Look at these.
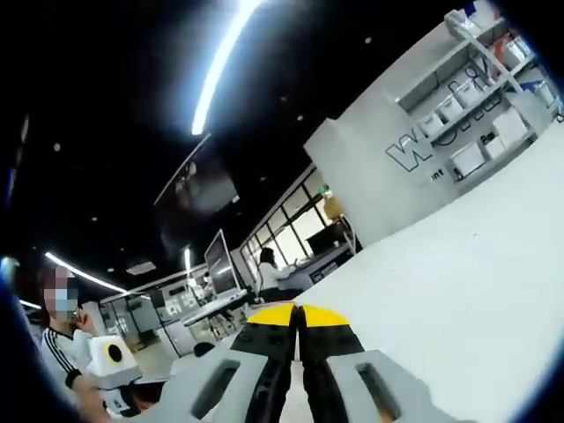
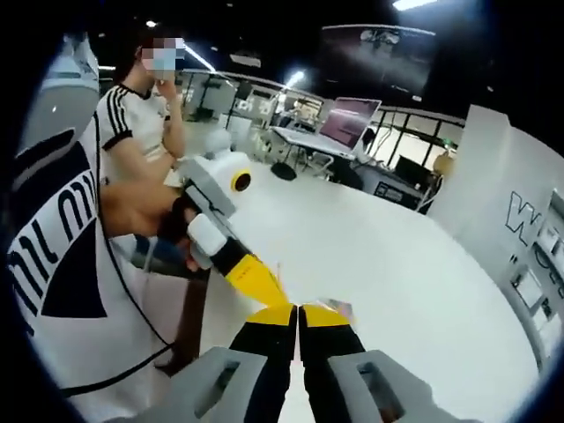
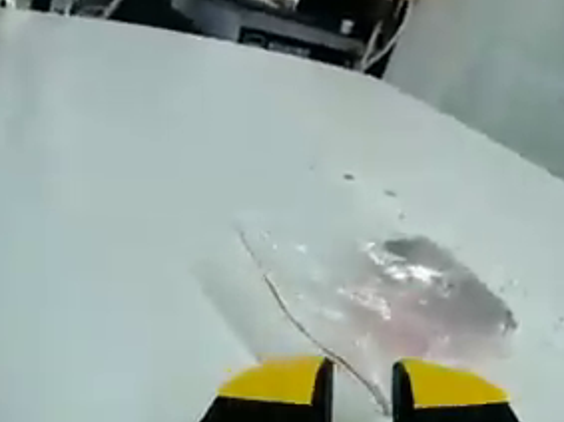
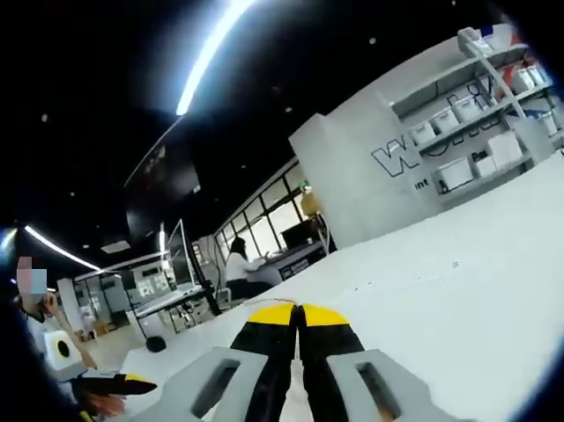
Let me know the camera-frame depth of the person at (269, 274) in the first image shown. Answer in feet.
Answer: Around 7.7 ft.
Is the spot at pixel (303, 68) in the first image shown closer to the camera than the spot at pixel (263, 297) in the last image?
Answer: Nope.
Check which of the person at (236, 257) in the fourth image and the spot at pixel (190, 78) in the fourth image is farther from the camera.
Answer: The person at (236, 257) in the fourth image.
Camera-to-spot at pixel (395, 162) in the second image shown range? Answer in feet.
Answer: Around 12.1 ft.
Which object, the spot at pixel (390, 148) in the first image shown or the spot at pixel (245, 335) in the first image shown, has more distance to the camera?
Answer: The spot at pixel (390, 148) in the first image shown.
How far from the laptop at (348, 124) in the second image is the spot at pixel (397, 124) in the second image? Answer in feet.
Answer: Around 13.9 ft.
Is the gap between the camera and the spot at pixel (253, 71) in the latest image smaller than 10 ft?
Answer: Yep.
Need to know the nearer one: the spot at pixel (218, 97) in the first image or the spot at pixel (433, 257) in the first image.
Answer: The spot at pixel (433, 257) in the first image.
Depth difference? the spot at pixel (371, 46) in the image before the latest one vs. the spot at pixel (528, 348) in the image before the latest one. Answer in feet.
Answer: Around 7.5 ft.
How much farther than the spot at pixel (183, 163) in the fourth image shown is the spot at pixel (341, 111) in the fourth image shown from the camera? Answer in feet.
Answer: Around 6.7 ft.
